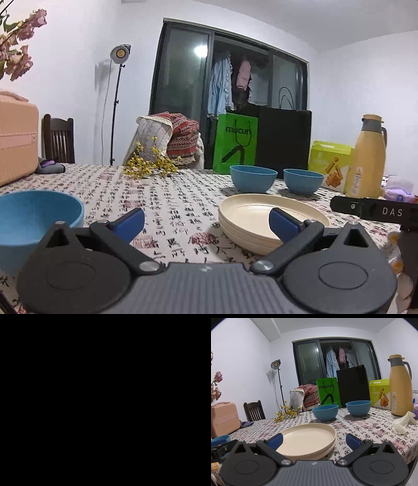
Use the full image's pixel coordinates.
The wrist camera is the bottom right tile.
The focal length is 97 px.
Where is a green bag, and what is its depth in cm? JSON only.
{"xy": [328, 391], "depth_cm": 81.6}
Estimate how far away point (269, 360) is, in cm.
195.1
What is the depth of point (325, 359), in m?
2.820
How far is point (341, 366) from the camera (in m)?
2.891
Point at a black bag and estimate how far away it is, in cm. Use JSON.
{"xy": [352, 386], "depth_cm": 73.8}
